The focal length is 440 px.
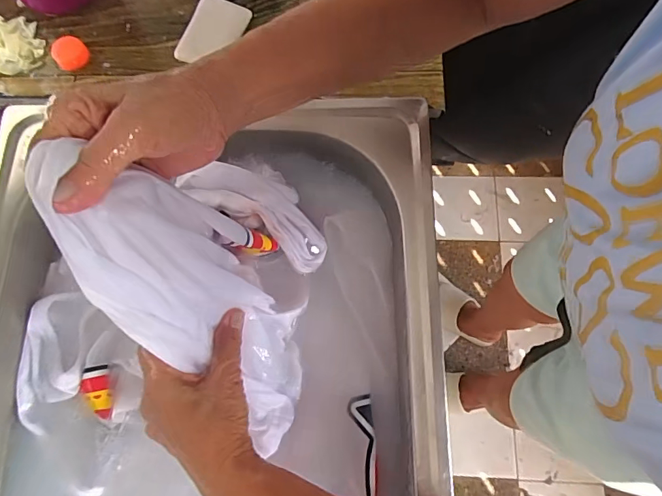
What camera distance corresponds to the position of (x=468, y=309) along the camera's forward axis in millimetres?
1112

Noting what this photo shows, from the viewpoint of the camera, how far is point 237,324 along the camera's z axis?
0.358 m

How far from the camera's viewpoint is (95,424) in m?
0.386

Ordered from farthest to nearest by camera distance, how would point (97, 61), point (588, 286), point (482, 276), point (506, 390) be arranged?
point (482, 276) → point (506, 390) → point (97, 61) → point (588, 286)

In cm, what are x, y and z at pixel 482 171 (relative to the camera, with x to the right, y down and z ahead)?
(43.5, -22.0, 126.9)

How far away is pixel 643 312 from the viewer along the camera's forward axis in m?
0.198

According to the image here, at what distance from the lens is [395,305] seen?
40.9 centimetres

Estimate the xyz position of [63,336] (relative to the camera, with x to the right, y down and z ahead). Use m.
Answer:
(-0.245, 0.081, 0.404)

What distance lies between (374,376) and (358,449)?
0.061 m

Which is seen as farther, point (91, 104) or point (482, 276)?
point (482, 276)

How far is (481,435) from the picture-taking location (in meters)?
1.079

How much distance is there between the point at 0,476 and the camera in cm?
37.4

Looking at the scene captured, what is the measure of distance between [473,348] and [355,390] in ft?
2.735

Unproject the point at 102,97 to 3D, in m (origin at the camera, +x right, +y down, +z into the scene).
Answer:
(-0.120, -0.079, 0.231)

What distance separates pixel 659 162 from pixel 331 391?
29.7cm

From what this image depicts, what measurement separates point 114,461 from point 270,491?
178 mm

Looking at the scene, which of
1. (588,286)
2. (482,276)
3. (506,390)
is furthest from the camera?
(482,276)

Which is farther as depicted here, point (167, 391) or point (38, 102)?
point (38, 102)

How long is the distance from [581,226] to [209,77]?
0.744ft

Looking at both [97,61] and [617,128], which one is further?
[97,61]

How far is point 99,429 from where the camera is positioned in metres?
0.384

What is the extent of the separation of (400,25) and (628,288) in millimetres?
211

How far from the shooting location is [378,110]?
41.3 centimetres
